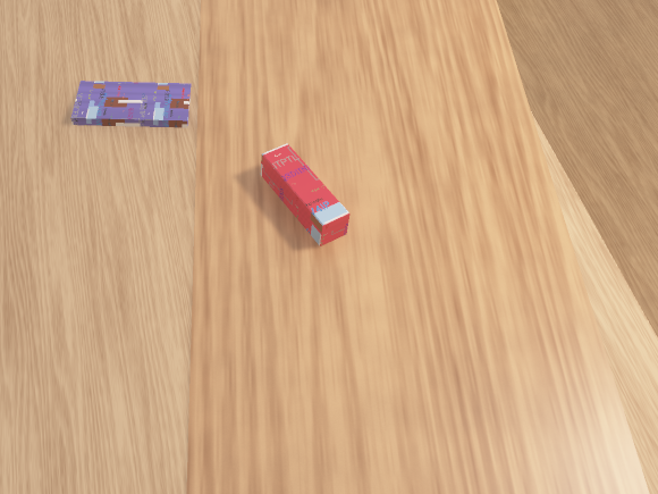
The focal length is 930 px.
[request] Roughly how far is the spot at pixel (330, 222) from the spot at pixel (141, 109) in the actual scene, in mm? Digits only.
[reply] 203
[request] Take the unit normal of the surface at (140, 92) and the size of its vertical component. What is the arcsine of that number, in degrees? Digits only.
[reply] 82
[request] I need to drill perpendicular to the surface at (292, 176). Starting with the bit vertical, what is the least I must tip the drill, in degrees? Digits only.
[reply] 1
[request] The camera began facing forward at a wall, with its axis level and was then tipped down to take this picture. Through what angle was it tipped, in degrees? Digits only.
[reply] 51
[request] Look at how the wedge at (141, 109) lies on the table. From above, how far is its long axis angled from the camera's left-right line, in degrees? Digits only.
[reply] 3
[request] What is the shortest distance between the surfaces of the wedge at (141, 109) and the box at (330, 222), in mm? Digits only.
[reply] 81
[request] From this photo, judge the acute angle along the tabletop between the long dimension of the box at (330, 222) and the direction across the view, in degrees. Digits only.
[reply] 56
